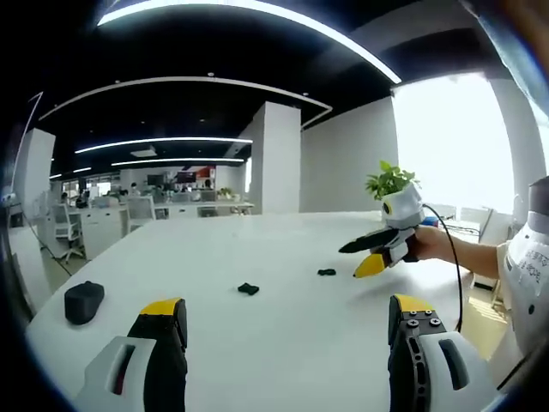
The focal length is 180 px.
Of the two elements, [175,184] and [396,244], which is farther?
[175,184]

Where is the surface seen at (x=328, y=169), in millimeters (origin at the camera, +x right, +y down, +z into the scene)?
(925, -940, 3526)

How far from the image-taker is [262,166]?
309.4 centimetres

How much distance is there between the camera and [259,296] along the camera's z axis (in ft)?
0.81

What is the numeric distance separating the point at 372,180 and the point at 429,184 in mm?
1506

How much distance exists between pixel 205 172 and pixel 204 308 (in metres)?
5.60

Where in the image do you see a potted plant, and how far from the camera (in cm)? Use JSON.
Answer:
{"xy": [390, 182], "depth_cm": 94.3}

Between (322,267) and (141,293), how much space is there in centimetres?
34.2

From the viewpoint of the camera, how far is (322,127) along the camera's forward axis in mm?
3617

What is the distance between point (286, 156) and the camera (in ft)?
10.61

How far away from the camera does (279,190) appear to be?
10.590 ft

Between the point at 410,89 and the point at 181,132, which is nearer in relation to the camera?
the point at 410,89

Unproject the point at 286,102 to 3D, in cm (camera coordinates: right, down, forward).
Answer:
(7.4, -229.2, 317.1)

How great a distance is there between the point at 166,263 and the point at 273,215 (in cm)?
87.8

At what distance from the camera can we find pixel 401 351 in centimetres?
5.1

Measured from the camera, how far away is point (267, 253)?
1.454 ft

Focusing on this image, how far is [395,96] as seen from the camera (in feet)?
6.55

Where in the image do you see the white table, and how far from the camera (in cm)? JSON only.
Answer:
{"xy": [283, 240], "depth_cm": 56.7}

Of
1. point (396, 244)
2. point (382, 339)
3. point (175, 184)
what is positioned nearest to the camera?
point (382, 339)
